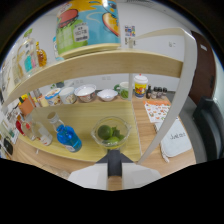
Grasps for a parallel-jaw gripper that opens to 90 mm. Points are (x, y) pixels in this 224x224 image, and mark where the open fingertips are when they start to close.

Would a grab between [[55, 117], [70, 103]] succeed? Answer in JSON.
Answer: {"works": false, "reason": "misses"}

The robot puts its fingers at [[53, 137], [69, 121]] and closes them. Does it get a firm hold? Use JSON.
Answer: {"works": true}

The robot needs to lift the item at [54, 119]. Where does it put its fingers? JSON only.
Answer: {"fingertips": [[51, 137], [69, 118]]}

